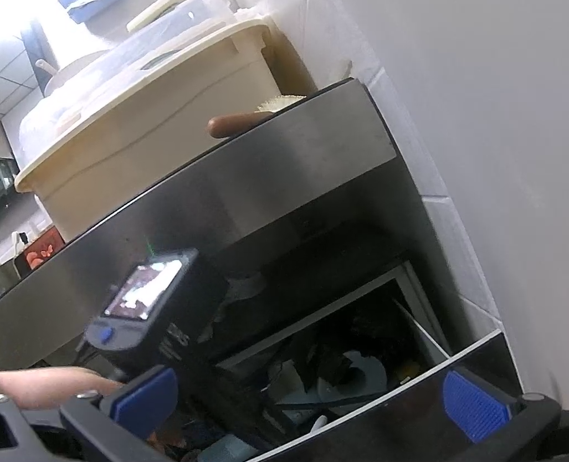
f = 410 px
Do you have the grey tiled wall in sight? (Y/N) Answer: Y
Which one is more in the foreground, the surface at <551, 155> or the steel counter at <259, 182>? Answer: the surface at <551, 155>
